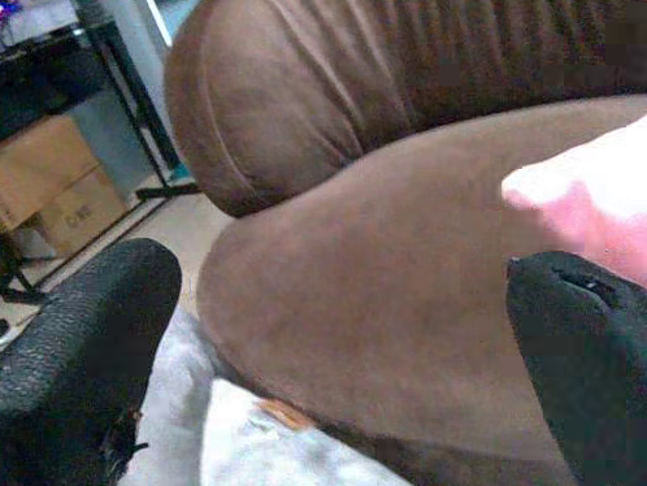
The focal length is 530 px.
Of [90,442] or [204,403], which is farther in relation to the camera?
[204,403]

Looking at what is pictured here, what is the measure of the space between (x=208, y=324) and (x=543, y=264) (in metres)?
0.505

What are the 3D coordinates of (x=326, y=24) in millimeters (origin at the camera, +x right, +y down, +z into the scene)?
(4, -300, 717)

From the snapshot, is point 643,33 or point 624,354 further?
point 643,33

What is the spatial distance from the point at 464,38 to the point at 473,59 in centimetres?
3.0

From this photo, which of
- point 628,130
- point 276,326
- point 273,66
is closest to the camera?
point 628,130

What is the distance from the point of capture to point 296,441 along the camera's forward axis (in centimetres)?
38.5

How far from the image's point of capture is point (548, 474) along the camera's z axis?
337 mm

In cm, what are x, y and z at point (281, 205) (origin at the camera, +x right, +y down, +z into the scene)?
(-5.5, -4.9, 68.6)

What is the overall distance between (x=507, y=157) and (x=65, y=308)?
1.782 feet

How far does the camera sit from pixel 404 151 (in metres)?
0.694

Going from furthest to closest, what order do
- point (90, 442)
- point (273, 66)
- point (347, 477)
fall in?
1. point (273, 66)
2. point (347, 477)
3. point (90, 442)

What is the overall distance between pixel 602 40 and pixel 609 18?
0.082 feet

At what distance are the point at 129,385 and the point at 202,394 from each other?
0.434m

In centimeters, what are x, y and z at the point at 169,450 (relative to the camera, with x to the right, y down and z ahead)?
(-14.6, 19.7, 49.9)

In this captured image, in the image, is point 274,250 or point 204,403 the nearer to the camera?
point 204,403

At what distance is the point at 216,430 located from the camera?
1.399 ft

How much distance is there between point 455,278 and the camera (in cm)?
41.8

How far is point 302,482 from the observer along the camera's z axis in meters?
0.345

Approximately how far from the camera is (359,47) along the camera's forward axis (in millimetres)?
728

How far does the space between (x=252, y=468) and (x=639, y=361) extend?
0.349 m

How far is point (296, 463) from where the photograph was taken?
1.186 ft

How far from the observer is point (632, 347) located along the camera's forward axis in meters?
0.069
